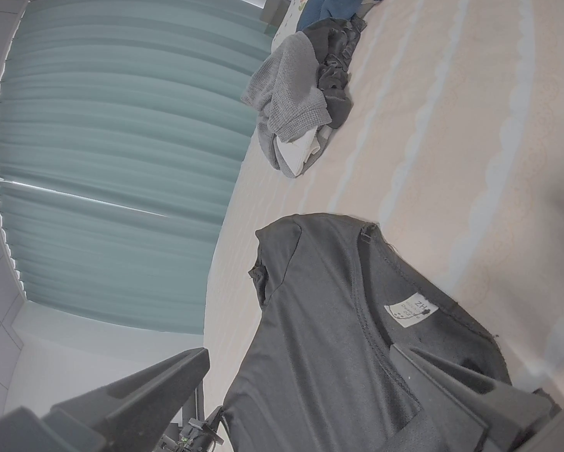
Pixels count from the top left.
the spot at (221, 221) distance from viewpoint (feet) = 5.7
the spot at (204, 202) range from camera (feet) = 5.3
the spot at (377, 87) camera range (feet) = 0.7
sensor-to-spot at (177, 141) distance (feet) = 4.4
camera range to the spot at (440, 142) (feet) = 0.4
